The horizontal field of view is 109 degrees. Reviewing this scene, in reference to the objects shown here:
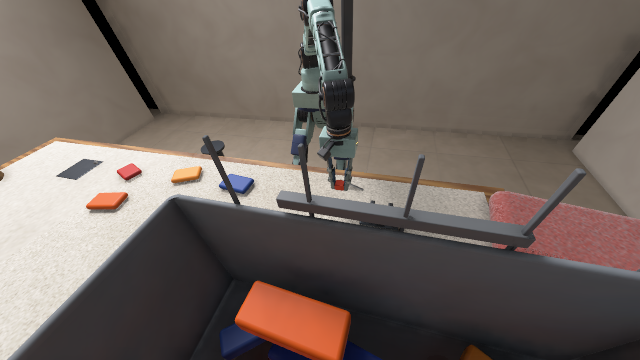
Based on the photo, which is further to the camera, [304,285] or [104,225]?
[104,225]

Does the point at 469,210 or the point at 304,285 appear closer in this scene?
the point at 304,285

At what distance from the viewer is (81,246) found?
2.410 feet

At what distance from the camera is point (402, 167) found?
6.619 feet

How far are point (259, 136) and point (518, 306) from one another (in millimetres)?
2539

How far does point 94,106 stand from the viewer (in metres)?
2.45

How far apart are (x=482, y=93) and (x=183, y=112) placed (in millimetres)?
3485

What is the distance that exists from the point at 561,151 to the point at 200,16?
11.620ft

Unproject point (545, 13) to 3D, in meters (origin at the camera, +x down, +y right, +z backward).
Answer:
(-1.167, 1.580, -1.611)

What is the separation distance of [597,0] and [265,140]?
8.935 ft

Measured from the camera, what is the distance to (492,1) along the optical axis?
1.64 meters

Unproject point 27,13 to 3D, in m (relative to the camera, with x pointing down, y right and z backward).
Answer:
(-1.397, -2.455, -1.929)

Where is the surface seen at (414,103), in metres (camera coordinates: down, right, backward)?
(-0.751, 0.927, -2.256)

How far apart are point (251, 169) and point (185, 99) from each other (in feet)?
8.78

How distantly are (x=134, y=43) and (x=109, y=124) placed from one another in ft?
3.16

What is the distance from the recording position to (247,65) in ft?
8.01

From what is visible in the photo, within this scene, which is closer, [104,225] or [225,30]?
[104,225]

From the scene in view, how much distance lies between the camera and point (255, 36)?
222.1 centimetres

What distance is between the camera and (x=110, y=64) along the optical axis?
2.54 metres

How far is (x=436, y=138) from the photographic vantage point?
2297mm

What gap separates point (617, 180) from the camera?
1592 millimetres

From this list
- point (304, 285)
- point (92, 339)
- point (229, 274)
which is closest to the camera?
point (92, 339)

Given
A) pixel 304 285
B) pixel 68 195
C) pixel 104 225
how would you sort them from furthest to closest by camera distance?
pixel 68 195 → pixel 104 225 → pixel 304 285
